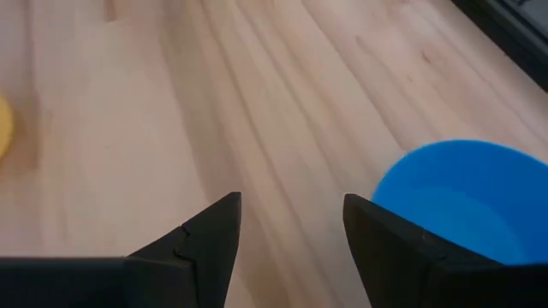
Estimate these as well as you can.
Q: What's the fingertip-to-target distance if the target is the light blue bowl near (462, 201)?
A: 0.133 m
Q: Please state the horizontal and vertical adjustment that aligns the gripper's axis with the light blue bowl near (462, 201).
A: 0.113 m right, 0.035 m down
